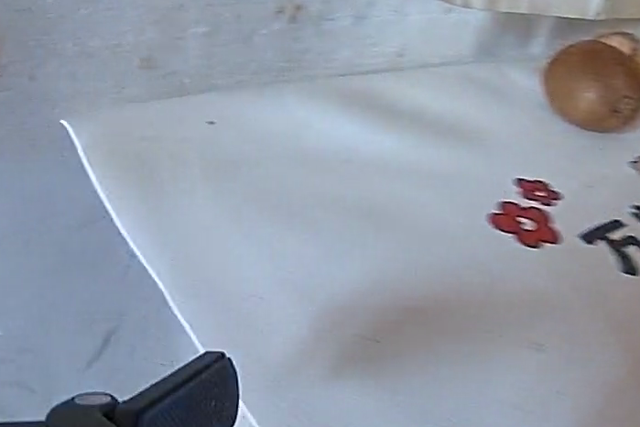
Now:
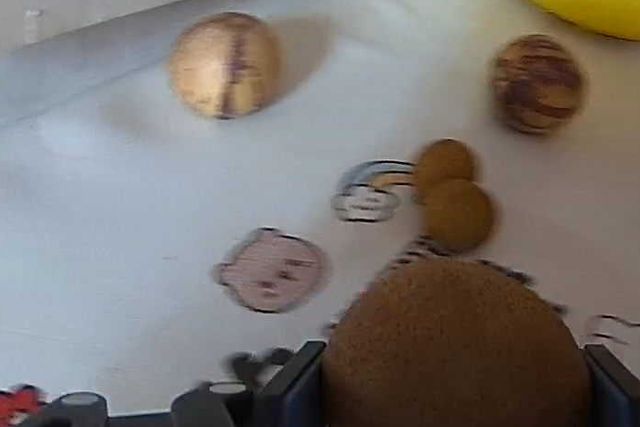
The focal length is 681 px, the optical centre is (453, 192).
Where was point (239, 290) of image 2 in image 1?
out of view
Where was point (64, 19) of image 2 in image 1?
[538, 6]
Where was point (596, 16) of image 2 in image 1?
out of view
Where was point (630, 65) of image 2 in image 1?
out of view
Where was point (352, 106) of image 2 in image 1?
out of view
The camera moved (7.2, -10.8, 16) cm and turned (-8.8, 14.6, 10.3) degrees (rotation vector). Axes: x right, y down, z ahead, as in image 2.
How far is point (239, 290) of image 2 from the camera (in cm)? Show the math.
Match in image 1: out of view, so can't triangulate
Estimated depth ≈ 20.8 cm
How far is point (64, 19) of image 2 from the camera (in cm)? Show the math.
Match in image 1: (538, 6)
Lens distortion: too large to triangulate
Estimated depth ≈ 22.0 cm
